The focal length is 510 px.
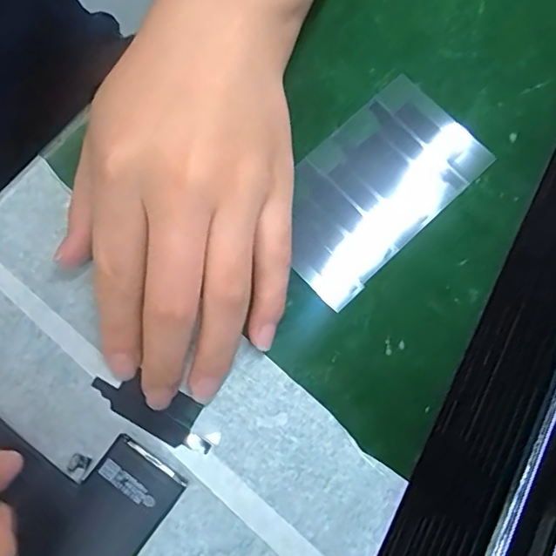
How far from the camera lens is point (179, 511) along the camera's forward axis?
18.9 centimetres

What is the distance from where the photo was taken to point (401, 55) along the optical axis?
0.23 metres

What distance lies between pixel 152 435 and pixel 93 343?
4.3cm

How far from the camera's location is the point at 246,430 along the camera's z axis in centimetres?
19.6

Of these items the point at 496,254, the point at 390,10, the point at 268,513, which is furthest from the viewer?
the point at 390,10

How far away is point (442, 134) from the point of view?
0.22 metres

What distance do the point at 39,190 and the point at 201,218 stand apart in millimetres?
89

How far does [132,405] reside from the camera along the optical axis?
0.648 feet

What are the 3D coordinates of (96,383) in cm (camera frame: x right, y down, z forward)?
(-7.0, 4.1, 19.9)

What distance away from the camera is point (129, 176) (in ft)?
0.54

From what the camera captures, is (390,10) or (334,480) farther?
(390,10)

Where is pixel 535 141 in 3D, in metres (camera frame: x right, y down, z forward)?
(0.109, -0.058, 0.218)

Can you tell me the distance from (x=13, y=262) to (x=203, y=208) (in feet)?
0.31

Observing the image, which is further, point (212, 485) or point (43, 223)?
point (43, 223)

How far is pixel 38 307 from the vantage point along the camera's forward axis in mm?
206

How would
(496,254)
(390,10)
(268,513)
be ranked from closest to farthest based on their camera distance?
(268,513)
(496,254)
(390,10)

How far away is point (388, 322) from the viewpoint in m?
0.20

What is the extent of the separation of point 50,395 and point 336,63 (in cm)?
18.1

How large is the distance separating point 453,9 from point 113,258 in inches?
7.30

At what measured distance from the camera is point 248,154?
0.585ft

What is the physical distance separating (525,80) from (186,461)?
0.694 ft

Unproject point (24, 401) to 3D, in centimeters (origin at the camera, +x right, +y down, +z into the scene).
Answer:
(-9.7, 4.7, 19.7)
